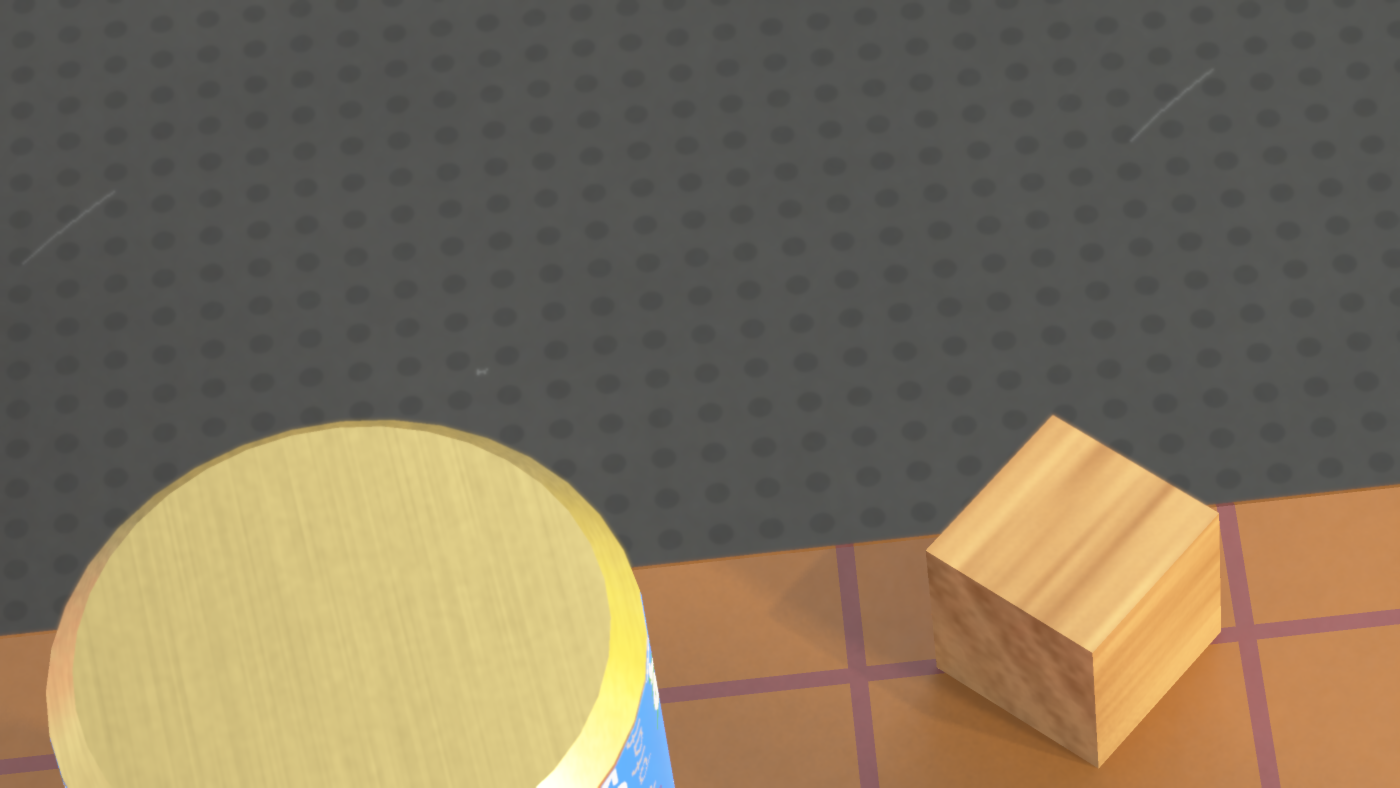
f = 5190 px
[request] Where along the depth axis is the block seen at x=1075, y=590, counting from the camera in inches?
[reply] 28.5 inches
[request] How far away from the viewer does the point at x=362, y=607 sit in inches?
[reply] 24.9 inches
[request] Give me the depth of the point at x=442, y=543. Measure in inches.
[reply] 25.1 inches
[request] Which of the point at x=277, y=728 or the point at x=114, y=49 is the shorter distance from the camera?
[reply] the point at x=277, y=728
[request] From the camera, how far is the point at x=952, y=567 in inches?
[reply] 28.7 inches
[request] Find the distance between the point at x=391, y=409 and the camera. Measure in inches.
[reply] 63.0 inches
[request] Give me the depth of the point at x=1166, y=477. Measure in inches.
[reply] 61.4 inches
